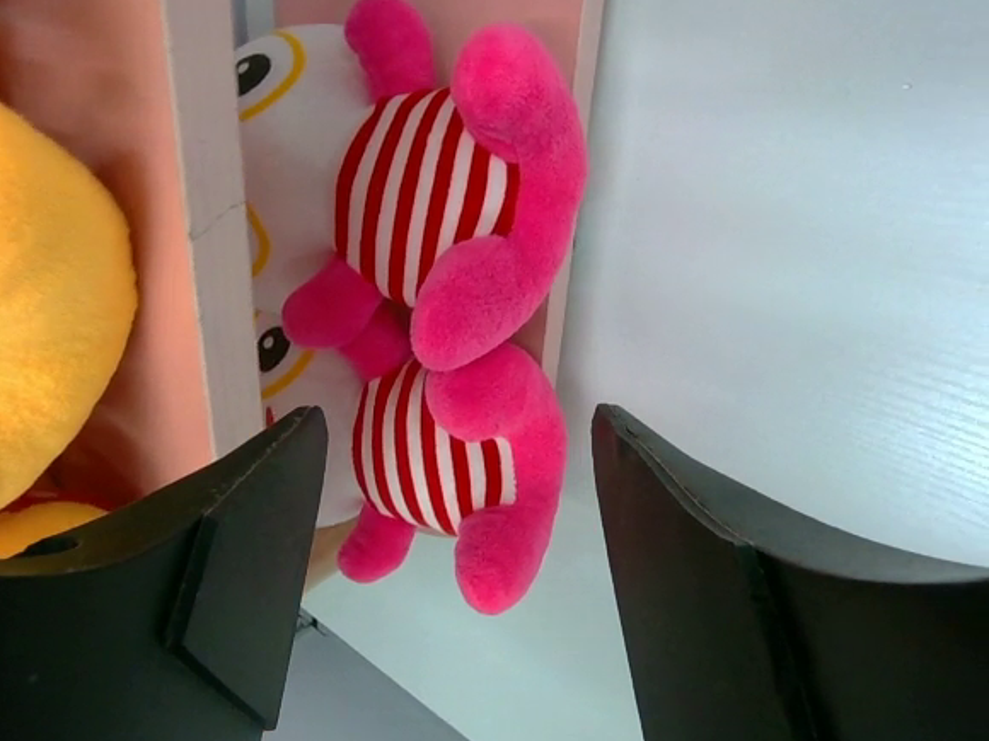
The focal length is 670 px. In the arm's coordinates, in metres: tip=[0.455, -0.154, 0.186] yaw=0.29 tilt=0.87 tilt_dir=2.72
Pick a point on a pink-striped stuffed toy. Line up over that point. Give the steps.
Pink-striped stuffed toy: pixel (415, 201)
Going straight down, the gripper lands at: (733, 281)
Error right in the image ≈ -0.082 m
Error up in the image ≈ 0.034 m
Image right, in the arm's axes = (cos(yaw), sin(yaw)) = (cos(0.29), sin(0.29)) = (0.958, 0.286)
Image up, in the arm's axes = (-sin(yaw), cos(yaw)) = (-0.286, 0.958)
Move = error right × image right + error up × image up = -0.082 × (0.958, 0.286) + 0.034 × (-0.286, 0.958) = (-0.088, 0.009) m
Target = tip + move = (0.455, -0.154) + (-0.088, 0.009) = (0.367, -0.145) m
Length of the move = √((-0.088)² + 0.009²) = 0.088 m
Already lined up (within 0.02 m)? 0.088 ≥ 0.02, so no
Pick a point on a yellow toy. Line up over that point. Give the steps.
Yellow toy: pixel (17, 285)
Going straight down, the gripper lands at: (733, 281)
Error right in the image ≈ -0.048 m
Error up in the image ≈ 0.037 m
Image right, in the arm's axes = (cos(yaw), sin(yaw)) = (cos(0.29), sin(0.29)) = (0.958, 0.286)
Image up, in the arm's axes = (-sin(yaw), cos(yaw)) = (-0.286, 0.958)
Move = error right × image right + error up × image up = -0.048 × (0.958, 0.286) + 0.037 × (-0.286, 0.958) = (-0.057, 0.022) m
Target = tip + move = (0.455, -0.154) + (-0.057, 0.022) = (0.398, -0.132) m
Length of the move = √((-0.057)² + 0.022²) = 0.061 m
Already lined up (within 0.02 m)? 0.061 ≥ 0.02, so no
